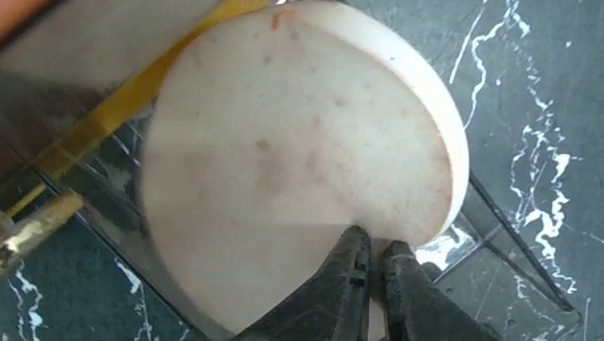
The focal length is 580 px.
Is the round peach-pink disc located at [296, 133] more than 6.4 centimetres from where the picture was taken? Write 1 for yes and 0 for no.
1
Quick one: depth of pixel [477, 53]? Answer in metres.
I'd estimate 0.198 metres.
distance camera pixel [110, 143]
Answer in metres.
0.197 metres, roughly.
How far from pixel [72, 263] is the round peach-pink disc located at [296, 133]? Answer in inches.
Roughly 4.2 inches.
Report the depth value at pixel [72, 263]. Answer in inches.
About 8.1 inches from the camera.
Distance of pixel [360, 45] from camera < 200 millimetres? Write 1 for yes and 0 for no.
1
